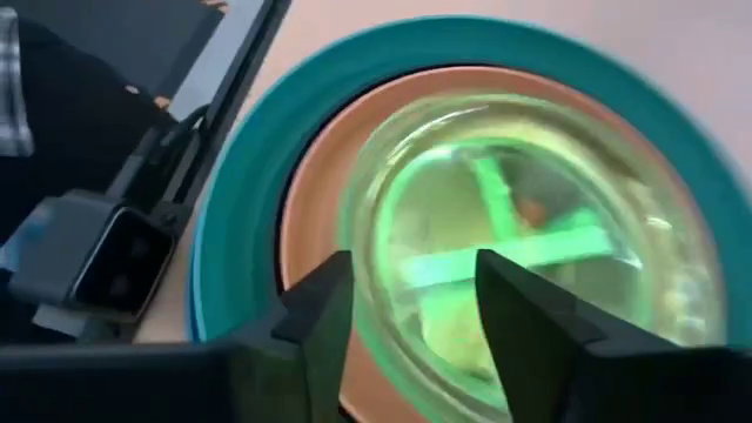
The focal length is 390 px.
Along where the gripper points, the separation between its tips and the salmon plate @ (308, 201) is 1.5 in.
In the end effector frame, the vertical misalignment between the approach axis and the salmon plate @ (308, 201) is 0.4 in up.
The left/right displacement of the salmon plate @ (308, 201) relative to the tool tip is 1.4 in left.
